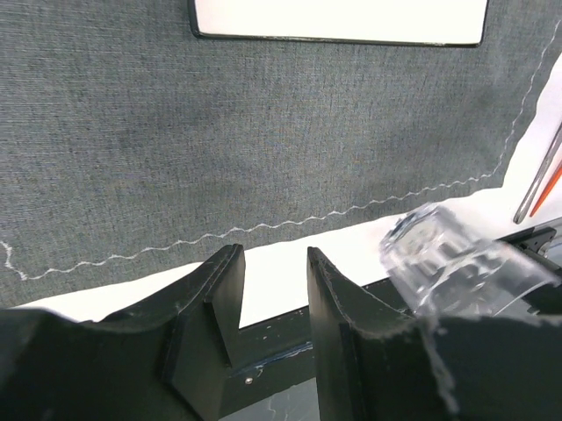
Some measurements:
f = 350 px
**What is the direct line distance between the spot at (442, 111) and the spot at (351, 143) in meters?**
0.095 m

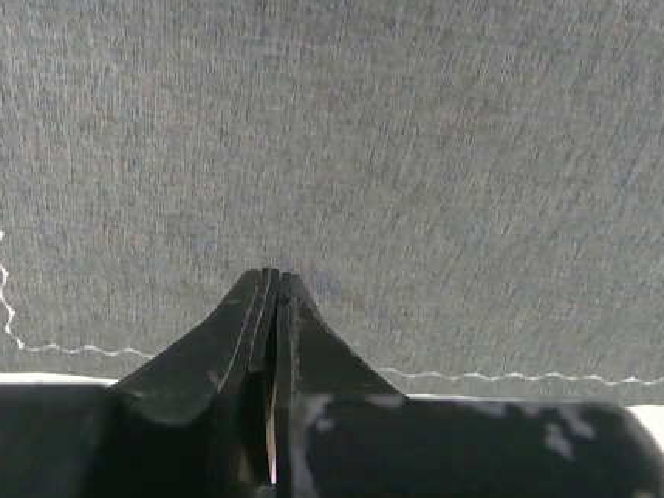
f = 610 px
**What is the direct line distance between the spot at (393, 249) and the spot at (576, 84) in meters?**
0.099 m

